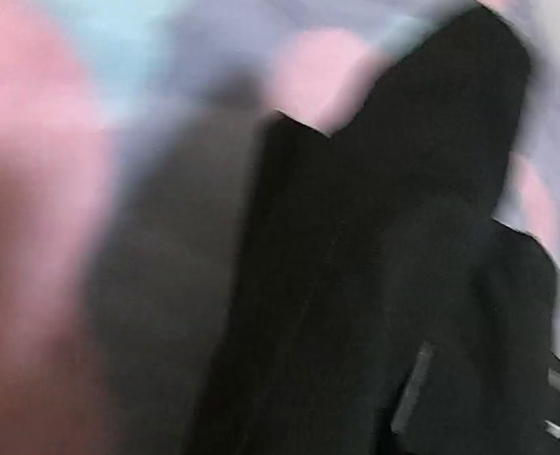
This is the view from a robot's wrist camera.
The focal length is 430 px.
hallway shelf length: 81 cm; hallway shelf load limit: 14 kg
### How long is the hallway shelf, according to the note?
81 cm

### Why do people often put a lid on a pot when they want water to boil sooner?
A lid traps heat and steam, so the water warms up faster.

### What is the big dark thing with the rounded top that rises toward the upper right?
a black object, possibly fabric

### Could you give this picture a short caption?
Dark shape against a pastel backdrop

### Is the spot @ (355,317) at less than 8 centimeters from the camera? (Y/N)
N

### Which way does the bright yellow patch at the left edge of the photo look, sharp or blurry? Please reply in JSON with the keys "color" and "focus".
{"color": "pink, not bright yellow", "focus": "blurry"}

